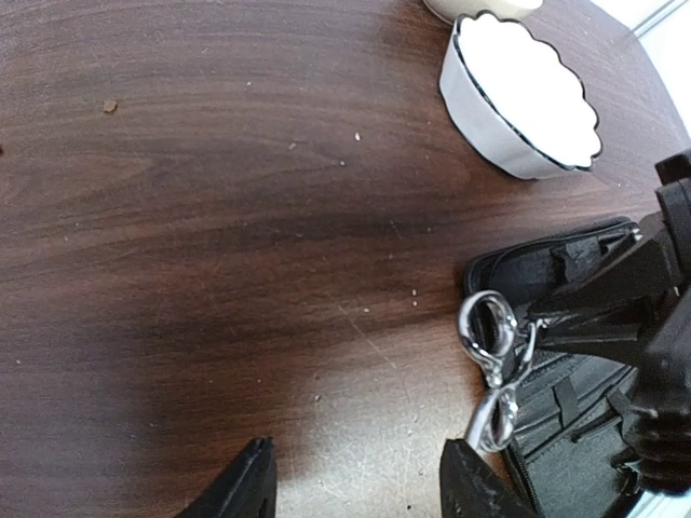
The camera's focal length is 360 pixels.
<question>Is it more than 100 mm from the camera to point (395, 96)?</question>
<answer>Yes</answer>
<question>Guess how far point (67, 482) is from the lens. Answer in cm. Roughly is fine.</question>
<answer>I'd say 11 cm.</answer>
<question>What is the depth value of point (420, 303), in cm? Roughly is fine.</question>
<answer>I'd estimate 19 cm.</answer>
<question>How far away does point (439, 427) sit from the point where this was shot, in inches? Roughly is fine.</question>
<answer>Depth: 7 in.</answer>
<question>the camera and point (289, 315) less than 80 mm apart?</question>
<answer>No</answer>
